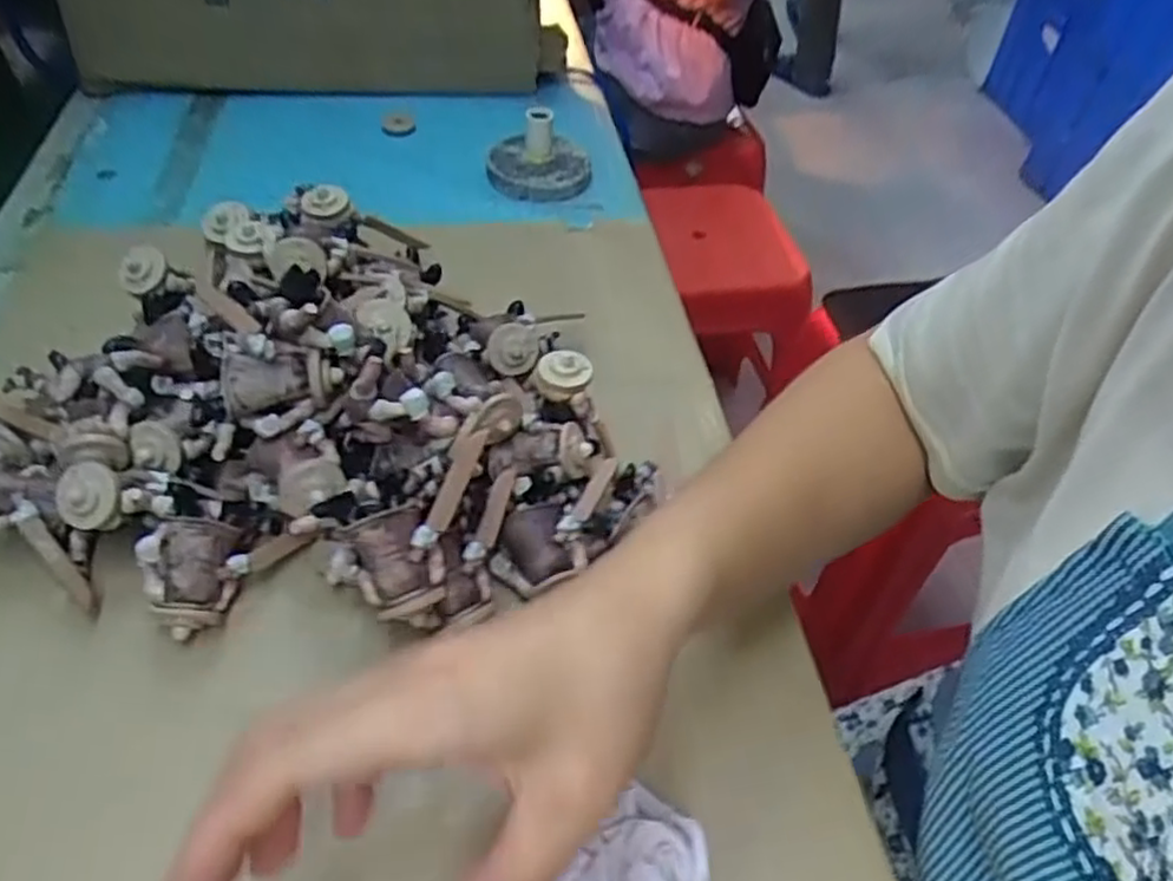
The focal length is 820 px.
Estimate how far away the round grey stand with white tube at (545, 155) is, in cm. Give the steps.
Opposite edges: (485, 162), (591, 163)
Actual span: about 7.8 cm
Apparent span = sqrt((591 - 485)^2 + (163 - 162)^2) = 106 px
Distance from the camera = focal length * actual span / apparent span = 820 * 7.8 / 106 = 60.3 cm
